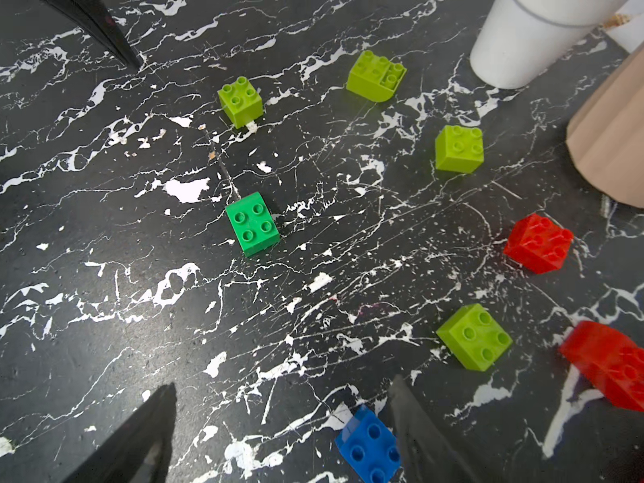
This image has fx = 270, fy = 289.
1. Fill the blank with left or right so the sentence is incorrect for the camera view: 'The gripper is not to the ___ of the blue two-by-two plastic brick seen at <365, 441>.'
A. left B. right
A.
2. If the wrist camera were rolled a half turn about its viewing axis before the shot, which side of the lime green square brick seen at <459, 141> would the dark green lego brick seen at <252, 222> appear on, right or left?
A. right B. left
A.
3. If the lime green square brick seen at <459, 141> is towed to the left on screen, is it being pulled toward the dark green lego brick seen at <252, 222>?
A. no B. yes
B.
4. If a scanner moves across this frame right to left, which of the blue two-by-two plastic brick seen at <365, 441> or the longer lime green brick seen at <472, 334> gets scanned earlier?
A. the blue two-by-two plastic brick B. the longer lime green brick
B.
